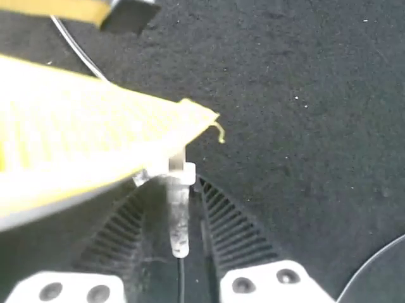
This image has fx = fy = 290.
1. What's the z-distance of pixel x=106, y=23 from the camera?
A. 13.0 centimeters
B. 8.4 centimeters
B. 8.4 centimeters
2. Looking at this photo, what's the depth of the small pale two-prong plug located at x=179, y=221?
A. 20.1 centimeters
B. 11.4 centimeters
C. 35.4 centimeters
B. 11.4 centimeters
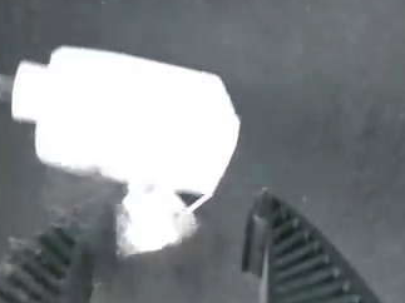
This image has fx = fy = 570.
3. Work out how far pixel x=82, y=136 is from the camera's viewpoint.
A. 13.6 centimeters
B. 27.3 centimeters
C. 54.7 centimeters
A. 13.6 centimeters
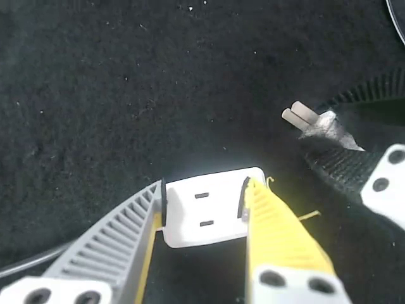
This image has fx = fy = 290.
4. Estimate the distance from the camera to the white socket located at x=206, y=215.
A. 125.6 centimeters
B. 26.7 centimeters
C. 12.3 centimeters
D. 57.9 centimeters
C. 12.3 centimeters
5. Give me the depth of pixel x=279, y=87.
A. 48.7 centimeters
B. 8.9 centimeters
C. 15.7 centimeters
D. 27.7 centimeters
C. 15.7 centimeters
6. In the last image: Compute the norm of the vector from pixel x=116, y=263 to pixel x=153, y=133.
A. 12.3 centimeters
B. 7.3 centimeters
B. 7.3 centimeters
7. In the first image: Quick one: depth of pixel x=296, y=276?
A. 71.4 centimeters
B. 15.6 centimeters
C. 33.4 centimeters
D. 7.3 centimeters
D. 7.3 centimeters
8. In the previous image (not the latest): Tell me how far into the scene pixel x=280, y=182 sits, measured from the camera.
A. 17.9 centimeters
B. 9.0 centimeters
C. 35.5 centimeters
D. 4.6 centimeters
A. 17.9 centimeters
